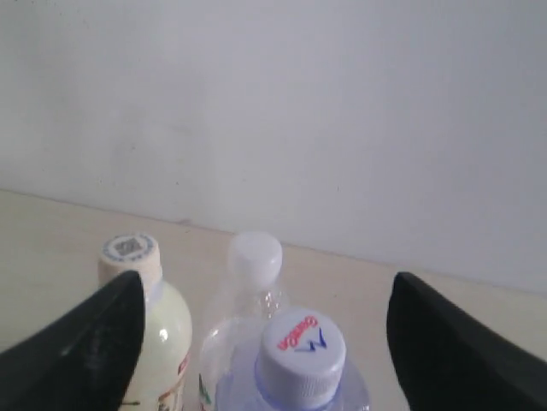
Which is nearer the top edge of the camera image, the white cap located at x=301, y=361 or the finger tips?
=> The finger tips are nearer the top of the camera image than the white cap located at x=301, y=361.
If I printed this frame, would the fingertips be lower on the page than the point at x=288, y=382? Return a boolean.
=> False.
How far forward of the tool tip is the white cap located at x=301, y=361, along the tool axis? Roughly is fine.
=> About 0.02m, forward only.
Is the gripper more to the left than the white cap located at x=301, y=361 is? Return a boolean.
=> True
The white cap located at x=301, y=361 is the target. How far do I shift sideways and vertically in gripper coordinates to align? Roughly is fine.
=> Shift 0.01m right and 0.04m down.
